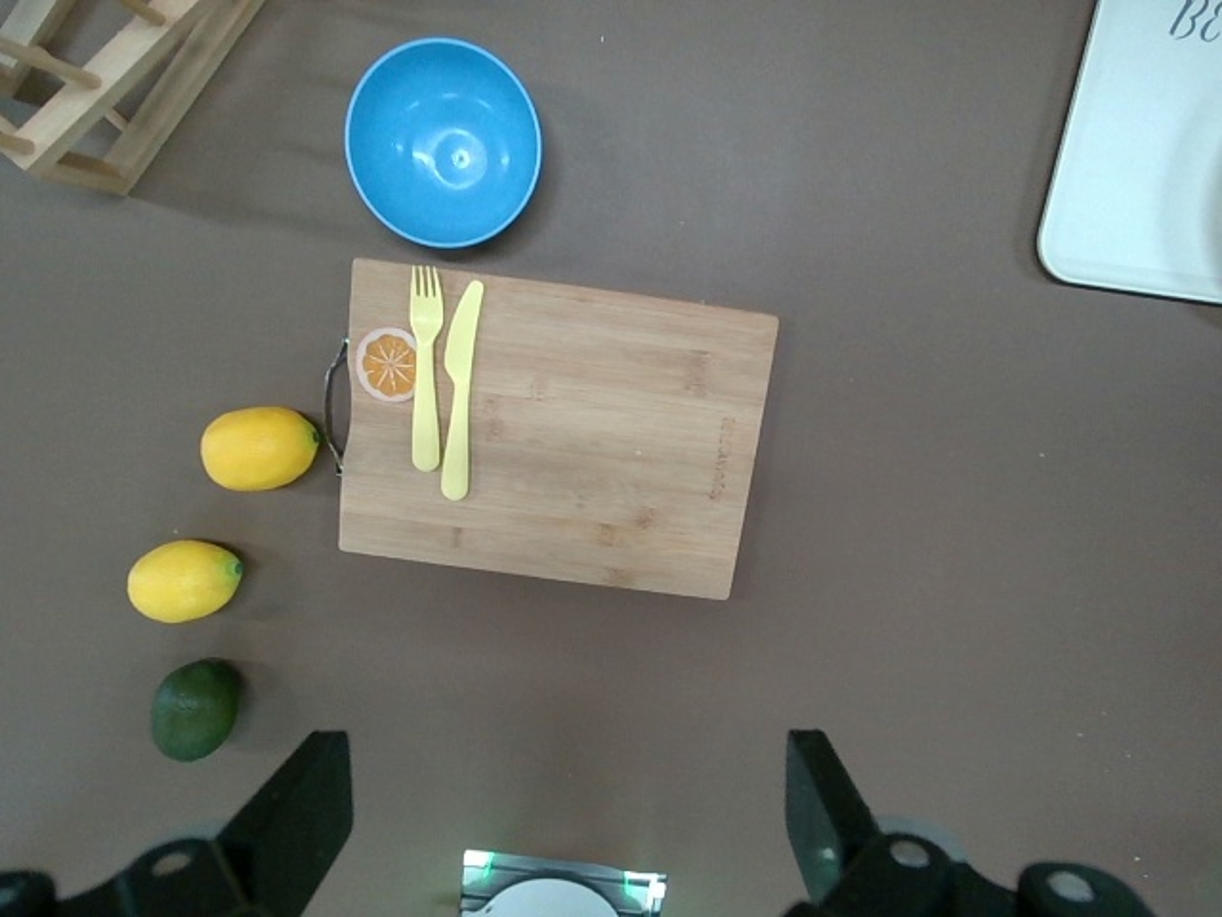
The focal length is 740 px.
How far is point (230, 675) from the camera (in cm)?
63.6
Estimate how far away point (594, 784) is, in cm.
67.9
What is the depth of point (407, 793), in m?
0.681
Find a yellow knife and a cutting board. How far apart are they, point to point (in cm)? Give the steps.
Yellow knife: at (461, 344), depth: about 57.4 cm
Cutting board: at (617, 402), depth: about 58.8 cm
Difference across the image: about 12.9 cm
Depth difference = 58.8 - 57.4 = 1.4 cm
Total distance = sqrt(difference across the image^2 + depth difference^2) = sqrt(12.9^2 + 1.4^2) = 13.0 cm
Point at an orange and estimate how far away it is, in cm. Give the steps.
Location: (388, 348)
Edge pixels: (385, 327), (385, 400)
Apparent size = 400 - 327 = 73 px
Real size: about 5.6 cm
Distance from the camera = focal length * real size / apparent size = 740 * 5.6 / 73 = 56.8 cm
